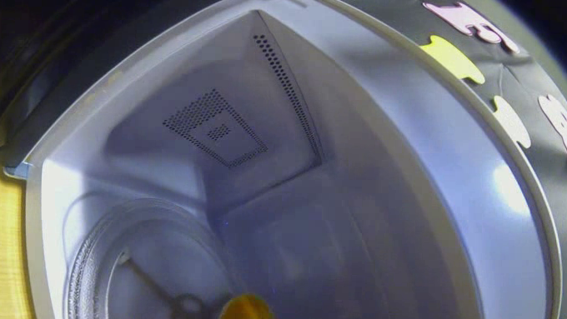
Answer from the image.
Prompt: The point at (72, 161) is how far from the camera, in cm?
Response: I'd estimate 13.4 cm.

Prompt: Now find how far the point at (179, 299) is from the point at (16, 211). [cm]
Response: approx 15.3 cm

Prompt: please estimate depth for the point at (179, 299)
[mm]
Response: Roughly 172 mm from the viewpoint.

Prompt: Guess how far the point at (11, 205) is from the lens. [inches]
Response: Looks like 4.3 in.

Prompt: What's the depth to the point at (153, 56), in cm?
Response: The depth is 12.2 cm.

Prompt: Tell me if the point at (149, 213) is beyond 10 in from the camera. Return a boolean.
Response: false

